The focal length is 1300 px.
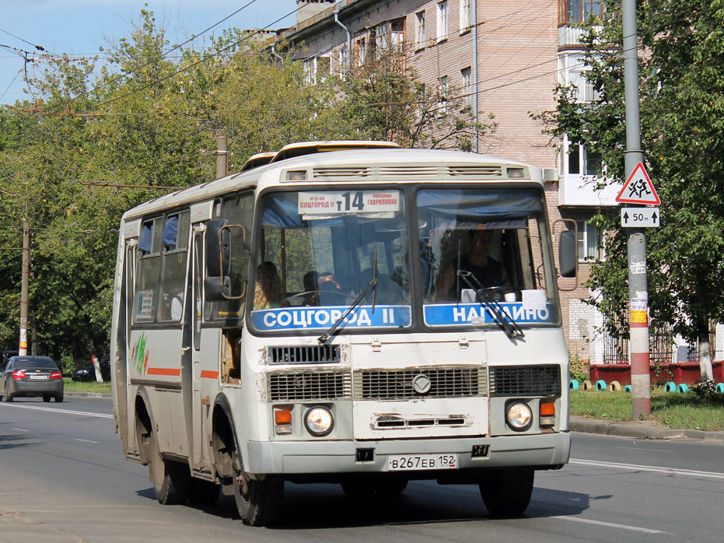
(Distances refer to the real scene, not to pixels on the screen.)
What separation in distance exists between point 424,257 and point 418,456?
1448 millimetres

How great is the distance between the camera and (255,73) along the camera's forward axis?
4739 centimetres

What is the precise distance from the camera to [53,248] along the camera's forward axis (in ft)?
188

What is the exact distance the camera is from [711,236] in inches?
842

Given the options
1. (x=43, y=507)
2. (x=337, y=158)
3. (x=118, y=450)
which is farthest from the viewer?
(x=118, y=450)

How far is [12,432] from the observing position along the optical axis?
82.8 feet

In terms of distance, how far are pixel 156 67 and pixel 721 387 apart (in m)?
27.4

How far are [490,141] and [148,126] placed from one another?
1277 centimetres

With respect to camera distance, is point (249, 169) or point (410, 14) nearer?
point (249, 169)

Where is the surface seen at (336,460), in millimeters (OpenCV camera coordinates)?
(-181, 1327, 9177)

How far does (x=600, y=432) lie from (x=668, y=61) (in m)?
7.35

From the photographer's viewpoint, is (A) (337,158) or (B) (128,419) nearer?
(A) (337,158)

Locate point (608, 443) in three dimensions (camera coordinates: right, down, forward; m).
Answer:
(3.68, 2.56, 19.46)

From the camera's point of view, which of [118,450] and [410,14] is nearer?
[118,450]

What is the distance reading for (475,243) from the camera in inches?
382

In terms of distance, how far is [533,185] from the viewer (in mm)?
9988

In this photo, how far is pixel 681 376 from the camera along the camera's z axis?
4153 centimetres

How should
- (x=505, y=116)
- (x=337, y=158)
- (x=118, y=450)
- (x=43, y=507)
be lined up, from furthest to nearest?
(x=505, y=116), (x=118, y=450), (x=43, y=507), (x=337, y=158)

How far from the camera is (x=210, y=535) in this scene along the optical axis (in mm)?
9704

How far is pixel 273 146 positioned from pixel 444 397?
37.0 metres

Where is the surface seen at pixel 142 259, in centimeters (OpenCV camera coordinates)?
(-219, -12, 1300)

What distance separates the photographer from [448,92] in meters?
43.1

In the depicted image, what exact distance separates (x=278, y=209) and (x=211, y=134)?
1520 inches
